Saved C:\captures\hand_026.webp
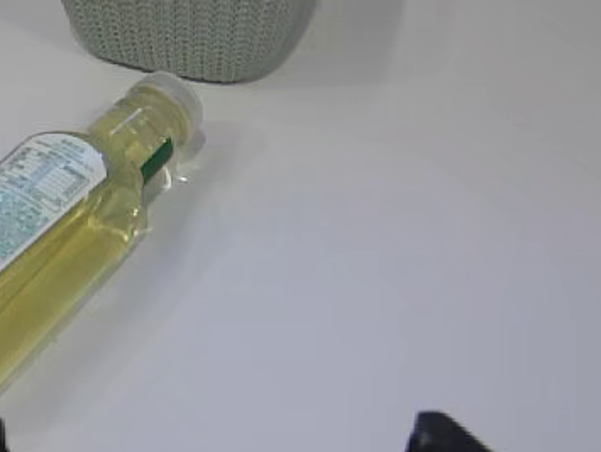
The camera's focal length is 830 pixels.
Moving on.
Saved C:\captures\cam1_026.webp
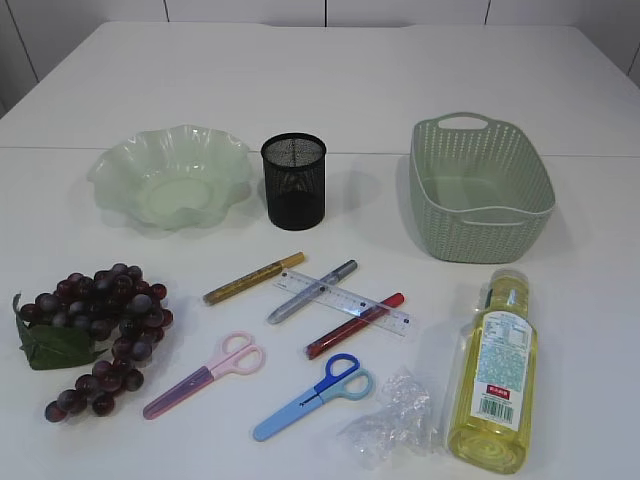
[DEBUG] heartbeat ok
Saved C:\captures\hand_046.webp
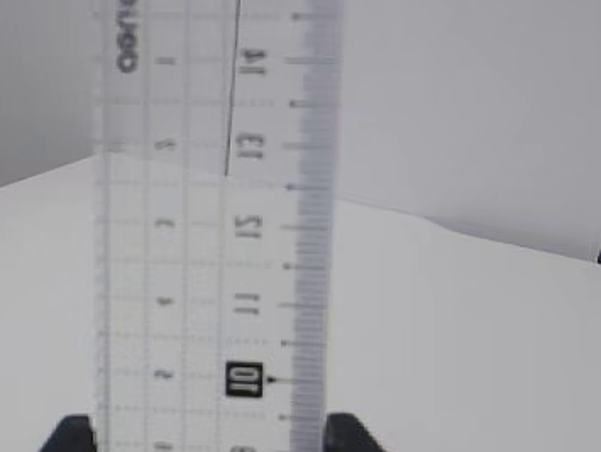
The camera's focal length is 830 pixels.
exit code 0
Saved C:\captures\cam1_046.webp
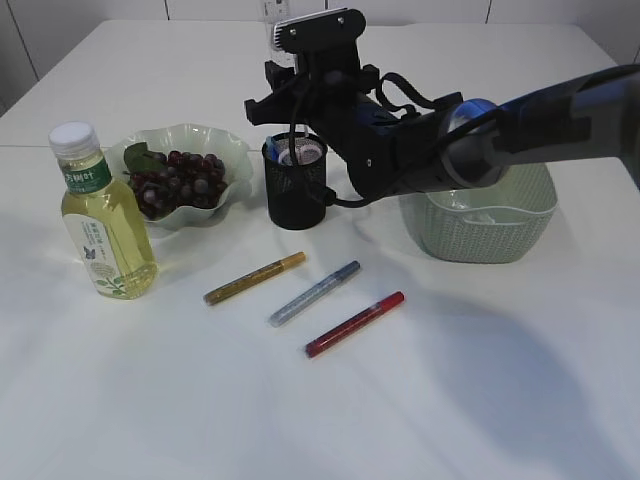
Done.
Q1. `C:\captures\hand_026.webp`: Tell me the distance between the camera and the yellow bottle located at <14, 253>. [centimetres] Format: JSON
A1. {"value_cm": 33.7}

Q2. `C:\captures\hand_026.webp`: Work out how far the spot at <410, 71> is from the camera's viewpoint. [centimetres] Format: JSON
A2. {"value_cm": 54.0}

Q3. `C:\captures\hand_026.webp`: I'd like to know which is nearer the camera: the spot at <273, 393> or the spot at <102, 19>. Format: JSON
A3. {"value": "spot at <273, 393>"}

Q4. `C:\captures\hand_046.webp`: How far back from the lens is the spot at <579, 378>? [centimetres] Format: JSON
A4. {"value_cm": 58.2}

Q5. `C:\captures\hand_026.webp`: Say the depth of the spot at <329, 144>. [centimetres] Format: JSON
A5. {"value_cm": 49.1}

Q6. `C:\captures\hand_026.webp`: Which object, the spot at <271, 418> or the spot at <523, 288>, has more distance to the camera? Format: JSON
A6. {"value": "spot at <523, 288>"}

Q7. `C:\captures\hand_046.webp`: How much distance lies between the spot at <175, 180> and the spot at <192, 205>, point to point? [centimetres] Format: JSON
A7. {"value_cm": 0.4}

